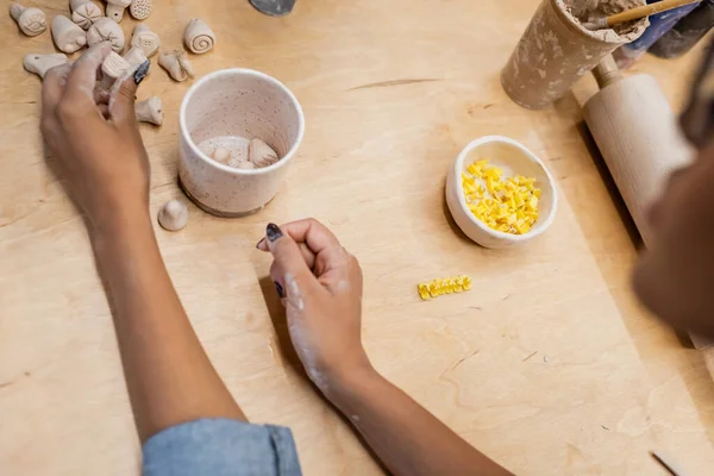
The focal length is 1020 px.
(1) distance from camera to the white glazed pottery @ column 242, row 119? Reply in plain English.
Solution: Estimated at 33.0 inches.
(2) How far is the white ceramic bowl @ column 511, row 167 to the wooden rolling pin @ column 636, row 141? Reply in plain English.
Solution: ~4.6 inches
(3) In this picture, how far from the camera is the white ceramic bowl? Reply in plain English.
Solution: Depth: 36.7 inches.
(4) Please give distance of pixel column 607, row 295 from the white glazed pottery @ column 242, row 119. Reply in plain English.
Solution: ~14.2 inches
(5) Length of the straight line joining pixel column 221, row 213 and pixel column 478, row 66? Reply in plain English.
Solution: About 12.3 inches apart.
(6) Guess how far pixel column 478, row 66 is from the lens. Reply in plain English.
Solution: It's about 39.0 inches away.
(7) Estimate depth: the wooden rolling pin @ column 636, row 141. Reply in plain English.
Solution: Around 36.7 inches.
